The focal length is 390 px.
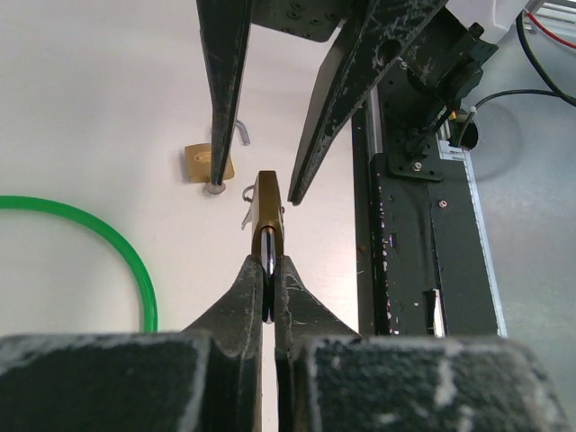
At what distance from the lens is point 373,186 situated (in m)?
0.461

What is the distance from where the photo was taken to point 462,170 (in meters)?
0.490

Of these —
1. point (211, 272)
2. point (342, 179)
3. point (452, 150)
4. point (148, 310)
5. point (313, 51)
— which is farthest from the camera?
point (313, 51)

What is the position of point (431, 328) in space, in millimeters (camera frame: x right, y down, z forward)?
(143, 112, 390)

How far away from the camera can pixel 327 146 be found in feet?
0.519

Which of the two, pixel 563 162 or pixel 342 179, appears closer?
pixel 342 179

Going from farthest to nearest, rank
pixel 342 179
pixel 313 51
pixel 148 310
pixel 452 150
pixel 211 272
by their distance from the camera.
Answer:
pixel 313 51 > pixel 452 150 > pixel 342 179 > pixel 211 272 > pixel 148 310

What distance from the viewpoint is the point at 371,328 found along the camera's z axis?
1.258 ft

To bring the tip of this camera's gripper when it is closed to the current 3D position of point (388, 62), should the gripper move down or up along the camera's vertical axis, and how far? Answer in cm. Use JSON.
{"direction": "up", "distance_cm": 7.2}

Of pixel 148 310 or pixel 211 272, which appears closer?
pixel 148 310

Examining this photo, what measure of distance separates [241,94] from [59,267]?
28.5cm

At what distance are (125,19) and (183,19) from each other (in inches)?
2.96

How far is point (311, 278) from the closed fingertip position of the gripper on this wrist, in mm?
249

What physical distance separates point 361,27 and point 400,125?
1.258ft

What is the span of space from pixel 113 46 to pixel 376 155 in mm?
356

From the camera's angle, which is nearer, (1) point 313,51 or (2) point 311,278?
(2) point 311,278

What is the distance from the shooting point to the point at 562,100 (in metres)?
0.596

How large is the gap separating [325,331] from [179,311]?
30.0cm

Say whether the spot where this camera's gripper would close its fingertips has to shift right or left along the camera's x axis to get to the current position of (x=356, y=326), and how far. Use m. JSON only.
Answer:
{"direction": "right", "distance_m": 0.074}

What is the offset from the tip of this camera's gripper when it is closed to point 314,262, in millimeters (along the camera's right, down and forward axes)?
(34, 30, 251)

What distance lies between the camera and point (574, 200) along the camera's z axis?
1.661ft

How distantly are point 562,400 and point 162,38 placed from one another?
1.996 feet

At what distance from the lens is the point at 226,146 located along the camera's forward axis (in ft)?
0.525

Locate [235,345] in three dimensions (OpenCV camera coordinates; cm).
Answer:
(-1.0, 2.3, 6.9)

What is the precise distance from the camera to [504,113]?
1.829 ft

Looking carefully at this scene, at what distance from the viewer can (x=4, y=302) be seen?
325 millimetres

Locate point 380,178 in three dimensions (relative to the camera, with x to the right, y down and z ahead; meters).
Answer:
(0.108, -0.044, 0.461)
